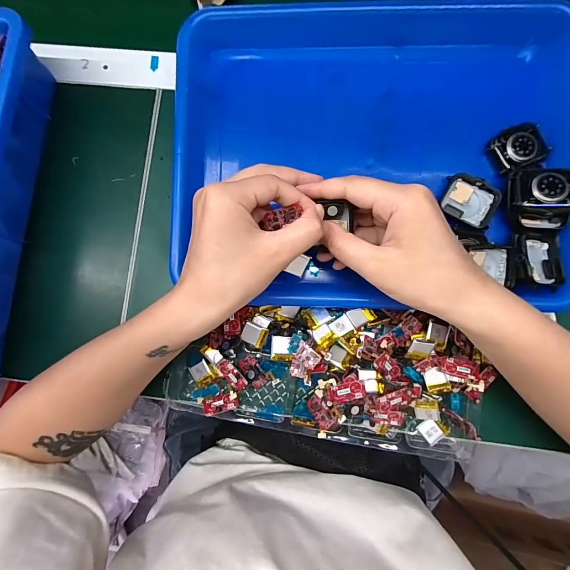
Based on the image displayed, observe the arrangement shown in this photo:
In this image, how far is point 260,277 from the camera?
8.30 inches

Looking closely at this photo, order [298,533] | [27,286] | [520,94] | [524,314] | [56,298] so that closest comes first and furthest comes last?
1. [524,314]
2. [298,533]
3. [520,94]
4. [27,286]
5. [56,298]

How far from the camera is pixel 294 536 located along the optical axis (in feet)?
0.842

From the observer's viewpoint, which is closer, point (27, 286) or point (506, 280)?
point (506, 280)

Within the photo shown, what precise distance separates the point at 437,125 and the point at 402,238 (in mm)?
151

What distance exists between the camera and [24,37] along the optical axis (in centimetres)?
27.7

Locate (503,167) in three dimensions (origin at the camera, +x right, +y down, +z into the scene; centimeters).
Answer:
(18.1, -9.6, 28.1)

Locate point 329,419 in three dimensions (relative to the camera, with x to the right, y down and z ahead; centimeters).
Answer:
(3.5, 10.7, 26.0)

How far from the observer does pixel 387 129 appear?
0.973ft

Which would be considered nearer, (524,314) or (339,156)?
(524,314)

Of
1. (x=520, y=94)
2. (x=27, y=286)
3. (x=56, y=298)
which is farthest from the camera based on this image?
(x=56, y=298)

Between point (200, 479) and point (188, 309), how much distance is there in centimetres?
26.2

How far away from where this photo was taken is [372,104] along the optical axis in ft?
0.986

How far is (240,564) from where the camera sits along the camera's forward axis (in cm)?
21.1

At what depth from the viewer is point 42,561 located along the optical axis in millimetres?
199

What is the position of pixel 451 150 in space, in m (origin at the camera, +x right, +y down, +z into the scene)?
(0.143, -0.115, 0.291)

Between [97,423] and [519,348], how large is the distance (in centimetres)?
30.7

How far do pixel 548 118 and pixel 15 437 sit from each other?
0.485 metres

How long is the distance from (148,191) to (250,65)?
14.8cm

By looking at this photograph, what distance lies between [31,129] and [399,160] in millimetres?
334

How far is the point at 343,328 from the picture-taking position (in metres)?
0.282

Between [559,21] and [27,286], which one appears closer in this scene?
[559,21]

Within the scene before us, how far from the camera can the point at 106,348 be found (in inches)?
9.03
